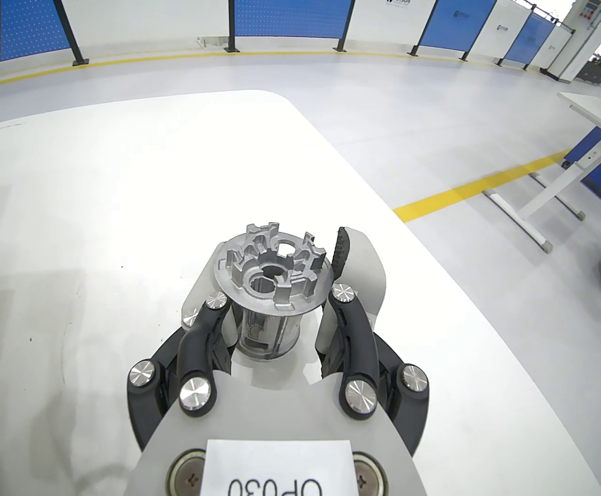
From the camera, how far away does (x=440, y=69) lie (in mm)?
2815

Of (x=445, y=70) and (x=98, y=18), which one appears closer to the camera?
(x=98, y=18)

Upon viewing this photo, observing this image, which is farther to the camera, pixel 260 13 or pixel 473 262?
pixel 260 13

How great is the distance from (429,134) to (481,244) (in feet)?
3.453

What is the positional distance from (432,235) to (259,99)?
1.117 m

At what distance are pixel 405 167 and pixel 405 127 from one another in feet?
1.848

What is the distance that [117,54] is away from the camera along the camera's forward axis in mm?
1839

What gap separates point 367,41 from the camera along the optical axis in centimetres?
270.4

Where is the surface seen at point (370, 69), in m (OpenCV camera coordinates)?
(0.898, -1.865, 2.367)

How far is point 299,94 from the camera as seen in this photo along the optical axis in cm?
178.0

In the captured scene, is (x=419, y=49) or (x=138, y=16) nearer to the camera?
(x=138, y=16)

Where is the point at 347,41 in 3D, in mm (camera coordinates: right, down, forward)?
(727, -2429, 2612)

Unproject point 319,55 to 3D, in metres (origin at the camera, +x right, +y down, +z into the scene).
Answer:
(0.337, -2.032, 2.396)

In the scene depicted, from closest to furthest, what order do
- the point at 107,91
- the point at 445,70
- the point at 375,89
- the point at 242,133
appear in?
the point at 242,133
the point at 107,91
the point at 375,89
the point at 445,70

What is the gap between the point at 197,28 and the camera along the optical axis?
195.8cm

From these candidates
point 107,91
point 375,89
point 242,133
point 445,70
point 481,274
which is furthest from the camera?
point 445,70

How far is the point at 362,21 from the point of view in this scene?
2487 millimetres

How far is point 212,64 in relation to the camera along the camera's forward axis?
6.236 feet

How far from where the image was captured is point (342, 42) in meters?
2.573

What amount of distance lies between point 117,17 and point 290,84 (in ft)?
4.968

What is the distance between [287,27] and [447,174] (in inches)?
87.97

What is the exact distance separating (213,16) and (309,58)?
987mm

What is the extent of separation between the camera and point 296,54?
2325 millimetres
